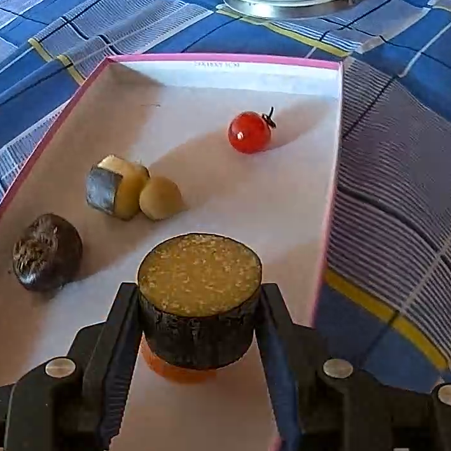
**If the cut stub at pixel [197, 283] is dragged toward the dark fruit at pixel [48, 249], which side of the cut stub trails, right or left?**
right

**Mirror the photo across its vertical centre line. From the dark fruit at pixel [48, 249], which way is the cut stub now, right or left?**
left

**Suppose a laser rangefinder on the camera measures both. Which reflection returns later, the cut stub or the dark fruit at pixel [48, 249]?**
the dark fruit

